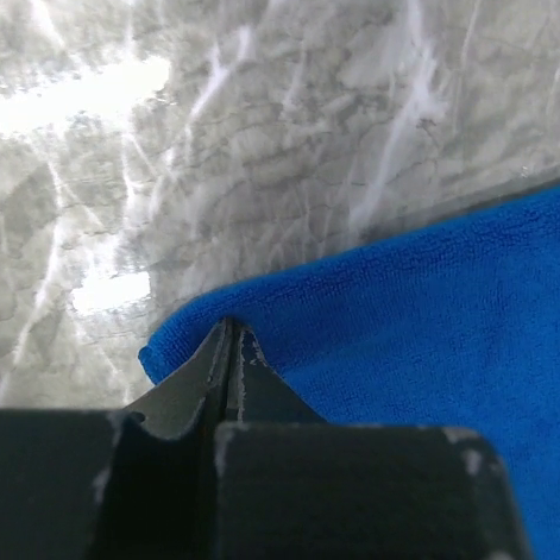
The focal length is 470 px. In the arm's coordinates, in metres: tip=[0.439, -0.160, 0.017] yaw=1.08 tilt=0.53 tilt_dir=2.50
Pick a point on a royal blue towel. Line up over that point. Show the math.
Royal blue towel: at (486, 321)
Spot straight below the gripper: (235, 329)
Gap right in the image ≈ 0.083 m
Gap up in the image ≈ 0.001 m
Image right, in the arm's axes = (cos(yaw), sin(yaw)) = (cos(1.08), sin(1.08)) = (0.471, 0.882)
Image up, in the arm's axes = (-sin(yaw), cos(yaw)) = (-0.882, 0.471)
Move = gap right × image right + gap up × image up = 0.083 × (0.471, 0.882) + 0.001 × (-0.882, 0.471) = (0.038, 0.074) m
Goal = tip + move = (0.439, -0.160) + (0.038, 0.074) = (0.477, -0.086) m
Distance to move = √(0.038² + 0.074²) = 0.083 m
Lined up already (within 0.02 m)? 0.083 ≥ 0.02, so no
